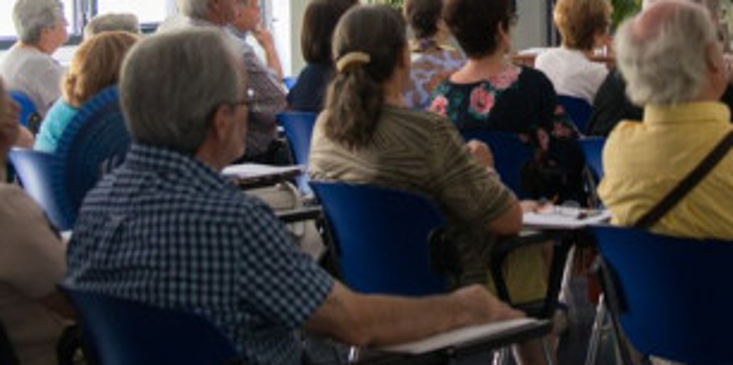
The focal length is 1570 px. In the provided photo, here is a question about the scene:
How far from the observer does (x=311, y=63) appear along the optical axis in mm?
5699

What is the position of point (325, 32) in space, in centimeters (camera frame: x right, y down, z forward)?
(-14, -53, 554)

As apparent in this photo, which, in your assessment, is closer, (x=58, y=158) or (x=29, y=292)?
(x=29, y=292)

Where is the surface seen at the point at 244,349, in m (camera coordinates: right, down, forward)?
(-0.21, 0.29, 2.75)

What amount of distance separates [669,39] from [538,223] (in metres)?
0.71

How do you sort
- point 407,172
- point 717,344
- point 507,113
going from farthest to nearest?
point 507,113
point 407,172
point 717,344

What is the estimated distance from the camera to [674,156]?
332 centimetres

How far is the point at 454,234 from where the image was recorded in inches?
160

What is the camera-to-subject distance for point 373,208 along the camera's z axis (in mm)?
3983

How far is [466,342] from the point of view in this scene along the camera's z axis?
109 inches

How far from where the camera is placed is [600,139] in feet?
15.8

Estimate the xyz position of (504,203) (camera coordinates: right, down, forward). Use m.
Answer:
(0.34, 0.05, 3.90)

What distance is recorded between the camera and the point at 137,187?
279cm

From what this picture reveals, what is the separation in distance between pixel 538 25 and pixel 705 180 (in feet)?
37.0

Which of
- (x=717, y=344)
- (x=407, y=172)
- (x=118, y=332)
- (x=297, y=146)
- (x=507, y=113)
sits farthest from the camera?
(x=297, y=146)

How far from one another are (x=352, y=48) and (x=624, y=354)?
3.34ft

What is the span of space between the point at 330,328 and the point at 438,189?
1.24 m

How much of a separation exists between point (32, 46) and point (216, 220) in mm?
4061

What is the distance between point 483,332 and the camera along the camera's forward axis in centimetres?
282

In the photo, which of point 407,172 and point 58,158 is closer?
point 407,172

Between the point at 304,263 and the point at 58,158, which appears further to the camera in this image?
the point at 58,158

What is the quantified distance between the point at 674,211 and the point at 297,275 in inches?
39.0

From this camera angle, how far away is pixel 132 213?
277 centimetres
